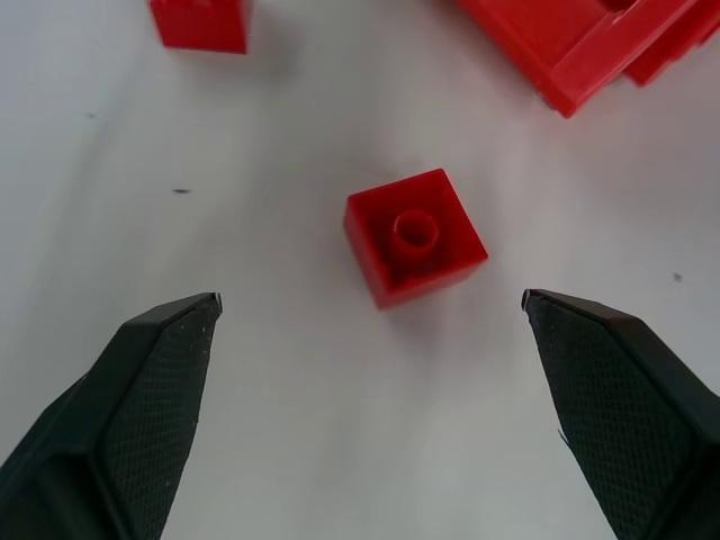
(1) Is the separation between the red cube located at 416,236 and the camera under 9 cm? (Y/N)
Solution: N
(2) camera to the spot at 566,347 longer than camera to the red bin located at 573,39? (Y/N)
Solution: N
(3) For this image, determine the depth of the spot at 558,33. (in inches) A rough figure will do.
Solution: Roughly 6 in from the viewpoint.
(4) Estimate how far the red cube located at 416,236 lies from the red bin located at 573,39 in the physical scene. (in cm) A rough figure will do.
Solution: The distance is about 8 cm.
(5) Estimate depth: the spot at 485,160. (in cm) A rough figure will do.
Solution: Roughly 16 cm from the viewpoint.
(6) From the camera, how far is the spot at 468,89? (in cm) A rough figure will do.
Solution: Somewhere near 17 cm.
